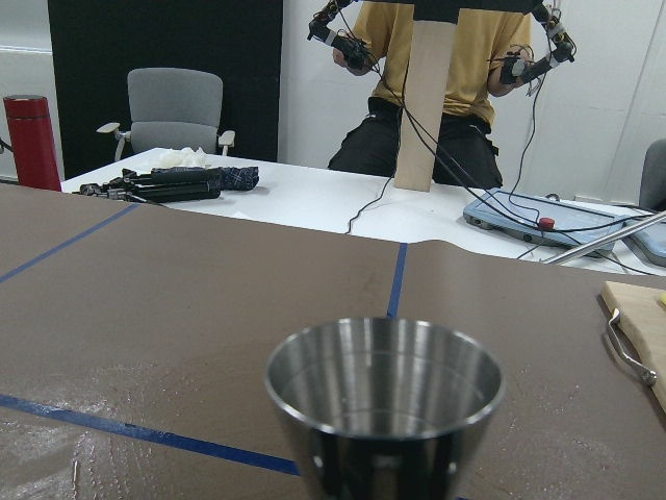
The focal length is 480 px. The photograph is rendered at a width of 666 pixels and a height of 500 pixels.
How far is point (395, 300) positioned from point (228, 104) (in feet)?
6.873

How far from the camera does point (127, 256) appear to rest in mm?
570

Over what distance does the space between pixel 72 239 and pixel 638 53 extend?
245.0 cm

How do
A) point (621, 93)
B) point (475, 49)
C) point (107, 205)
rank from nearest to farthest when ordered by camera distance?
point (107, 205), point (475, 49), point (621, 93)

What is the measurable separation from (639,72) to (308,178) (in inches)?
71.45

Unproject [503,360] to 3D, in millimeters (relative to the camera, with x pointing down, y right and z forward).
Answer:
(98, 154, 439)

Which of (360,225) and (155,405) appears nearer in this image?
(155,405)

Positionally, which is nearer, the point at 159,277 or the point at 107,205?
the point at 159,277

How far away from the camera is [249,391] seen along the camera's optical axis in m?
0.379

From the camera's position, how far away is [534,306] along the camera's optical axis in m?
0.532

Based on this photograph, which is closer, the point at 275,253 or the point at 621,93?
the point at 275,253

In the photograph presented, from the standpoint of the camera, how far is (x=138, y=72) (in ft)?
7.430

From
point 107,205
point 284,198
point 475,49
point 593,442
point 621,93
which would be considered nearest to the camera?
point 593,442

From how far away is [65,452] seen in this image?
1.026 ft

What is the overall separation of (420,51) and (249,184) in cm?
50.3

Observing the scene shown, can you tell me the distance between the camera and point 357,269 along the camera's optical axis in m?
0.585

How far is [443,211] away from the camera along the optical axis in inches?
43.90

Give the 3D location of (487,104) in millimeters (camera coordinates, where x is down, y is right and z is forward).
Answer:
(-491, 510, 1605)

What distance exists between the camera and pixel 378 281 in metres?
0.559

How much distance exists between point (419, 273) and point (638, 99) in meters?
2.217

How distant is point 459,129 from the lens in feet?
4.967

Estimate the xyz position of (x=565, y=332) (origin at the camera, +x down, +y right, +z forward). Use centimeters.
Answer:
(8.1, 23.4, 48.8)

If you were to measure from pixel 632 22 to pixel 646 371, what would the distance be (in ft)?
7.443
